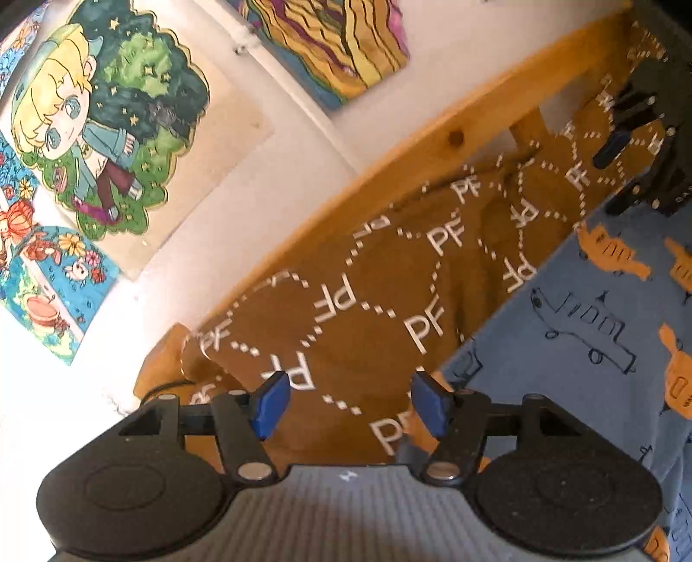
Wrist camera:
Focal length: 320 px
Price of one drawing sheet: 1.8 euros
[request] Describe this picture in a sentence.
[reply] A gripper is held over a bed with brown and blue patterned fabric, beside a white wall with colourful drawings on it.
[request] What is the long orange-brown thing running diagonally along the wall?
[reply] It is a wooden rail that looks like part of a bed.
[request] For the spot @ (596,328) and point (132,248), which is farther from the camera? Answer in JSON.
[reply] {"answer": "point (132,248)"}
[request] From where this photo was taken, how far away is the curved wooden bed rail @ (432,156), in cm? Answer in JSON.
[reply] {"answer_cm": 29.9}
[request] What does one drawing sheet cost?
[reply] One drawing sheet costs 1.8 euros.
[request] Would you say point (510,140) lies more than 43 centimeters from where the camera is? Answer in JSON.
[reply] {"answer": false}
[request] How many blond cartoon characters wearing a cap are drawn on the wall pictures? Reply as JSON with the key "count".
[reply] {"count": 1}
